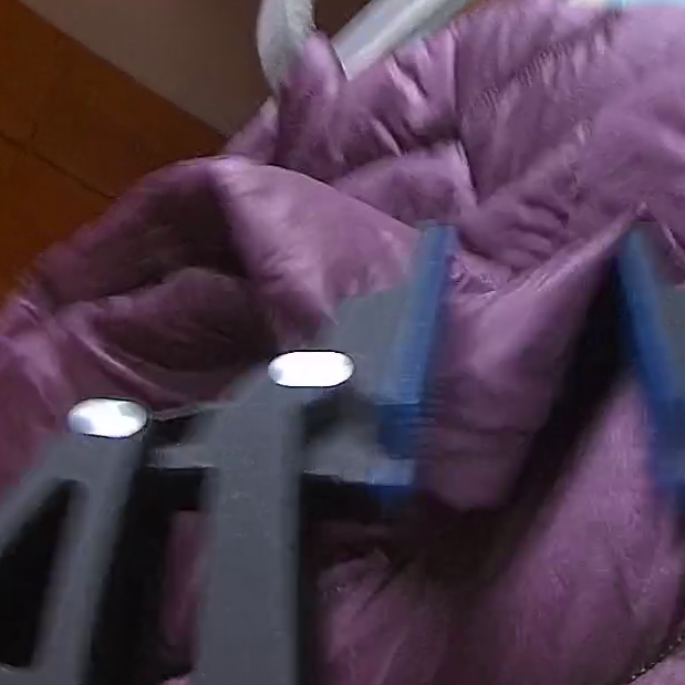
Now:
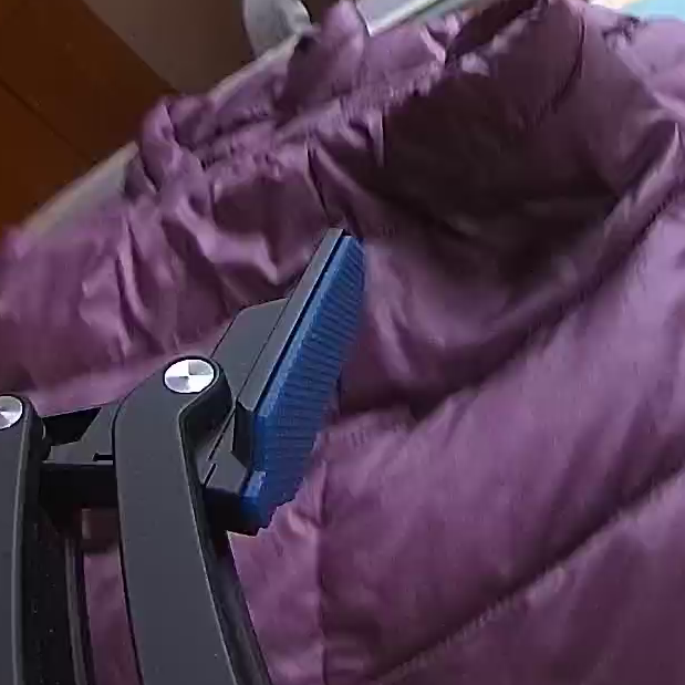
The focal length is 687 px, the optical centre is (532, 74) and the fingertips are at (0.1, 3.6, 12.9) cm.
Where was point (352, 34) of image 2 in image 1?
[325, 80]
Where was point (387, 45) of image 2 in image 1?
[359, 89]
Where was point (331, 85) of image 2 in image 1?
[308, 139]
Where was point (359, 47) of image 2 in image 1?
[332, 93]
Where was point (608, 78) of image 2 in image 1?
[582, 100]
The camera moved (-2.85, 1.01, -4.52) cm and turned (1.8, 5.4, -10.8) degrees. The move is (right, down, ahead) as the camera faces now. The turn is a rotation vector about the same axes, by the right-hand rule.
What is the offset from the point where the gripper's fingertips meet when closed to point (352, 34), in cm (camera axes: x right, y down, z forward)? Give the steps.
Match in image 1: (325, 80)
Lens distortion: small
With the camera's turn undone = (325, 80) rotated by (-1.8, -5.4, 10.8) degrees = (253, 56)
Parallax in x = 253 − 352 = -99 px
Pixels from centre = 253 − 532 = -279 px
Depth = (focal length × move right − pixels from centre × move ahead) ÷ parallax = (687 × (-2.85) − (-279) × (-4.52)) ÷ (-99) = (-1957.95 − 1261.08) ÷ (-99) = -3219.03 ÷ (-99) = 32.5 cm
Right of the camera ≈ -8.8 cm
Down from the camera ≈ -1.9 cm
From the fingertips = (right, down, depth) − fingertips = (-8.8, -1.9, 32.5) − (0.1, 3.6, 12.9) = (-8.9, -5.5, 19.6) cm
Between the fingers? no
